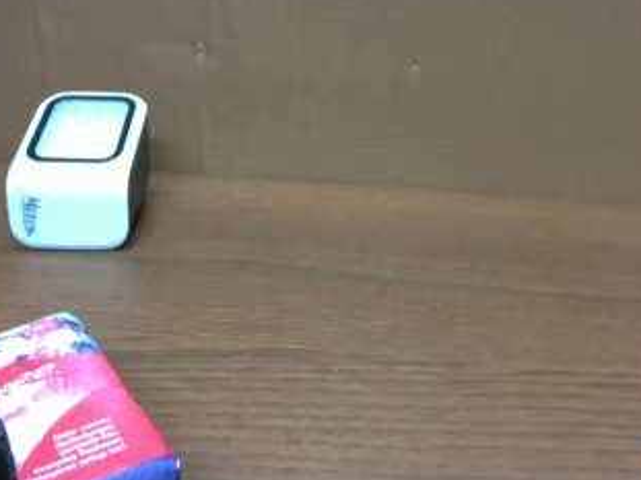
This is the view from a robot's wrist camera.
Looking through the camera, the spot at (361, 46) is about 58 cm away.
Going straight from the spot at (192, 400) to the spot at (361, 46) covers 35 cm.
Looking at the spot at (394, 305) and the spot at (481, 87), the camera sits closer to the spot at (394, 305).
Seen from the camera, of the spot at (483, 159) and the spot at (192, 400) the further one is the spot at (483, 159).
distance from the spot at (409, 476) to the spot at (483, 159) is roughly 37 cm
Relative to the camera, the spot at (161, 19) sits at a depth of 59 cm.
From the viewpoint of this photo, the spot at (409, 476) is 33 cm away.
